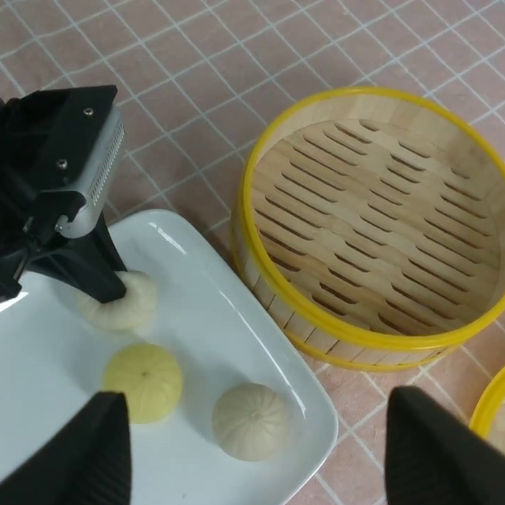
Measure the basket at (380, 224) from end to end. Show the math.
True size ≈ 22.4 cm
Endpoints: (286, 110), (466, 339)
Size in the image = √((466 − 286)² + (339 − 110)²) = 291 px
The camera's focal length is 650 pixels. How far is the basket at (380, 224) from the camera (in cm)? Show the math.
Distance from the camera = focal length × true size / size in the image = 650 × 22.4 / 291 = 50.0 cm
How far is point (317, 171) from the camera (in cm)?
54.7
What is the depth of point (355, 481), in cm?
46.5
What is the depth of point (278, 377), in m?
0.483
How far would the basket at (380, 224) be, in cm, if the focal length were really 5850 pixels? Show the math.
Distance from the camera = focal length × true size / size in the image = 5850 × 22.4 / 291 = 450.3 cm
